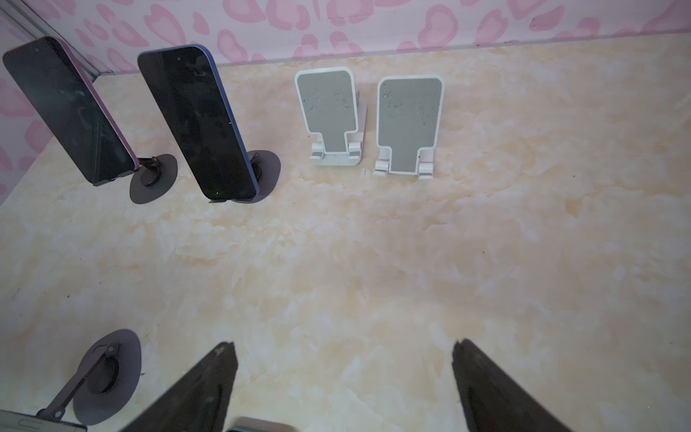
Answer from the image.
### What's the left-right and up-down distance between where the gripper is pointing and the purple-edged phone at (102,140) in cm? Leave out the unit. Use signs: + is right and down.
[-29.6, -3.2]

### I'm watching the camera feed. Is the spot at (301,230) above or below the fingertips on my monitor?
above

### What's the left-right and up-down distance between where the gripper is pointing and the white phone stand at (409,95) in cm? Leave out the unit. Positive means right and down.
[6.9, -8.0]

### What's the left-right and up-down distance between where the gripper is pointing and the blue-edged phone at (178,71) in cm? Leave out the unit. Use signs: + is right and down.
[-14.5, -9.9]

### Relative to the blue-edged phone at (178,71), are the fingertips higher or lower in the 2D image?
lower

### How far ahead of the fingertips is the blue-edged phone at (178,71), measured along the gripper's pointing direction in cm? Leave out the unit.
18.9

